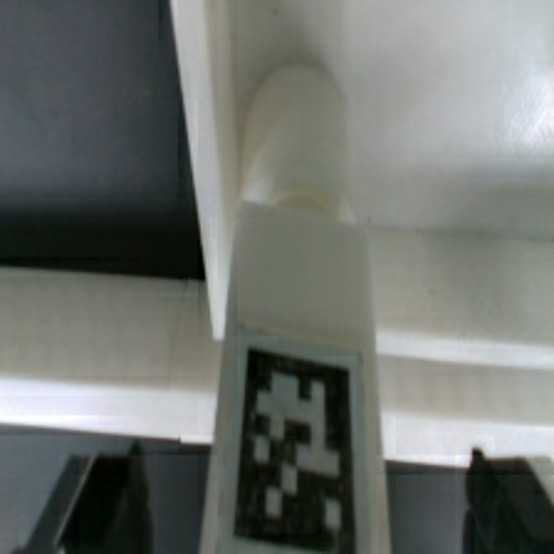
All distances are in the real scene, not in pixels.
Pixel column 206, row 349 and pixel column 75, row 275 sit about 5.9cm from each other.
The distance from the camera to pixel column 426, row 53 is 10.7cm.
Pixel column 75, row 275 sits 15.9cm from the camera.
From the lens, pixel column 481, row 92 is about 11.1cm away.
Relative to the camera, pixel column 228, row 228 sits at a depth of 10.4cm.
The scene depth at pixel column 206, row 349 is 14.7cm.
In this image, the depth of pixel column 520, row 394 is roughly 13.8cm.
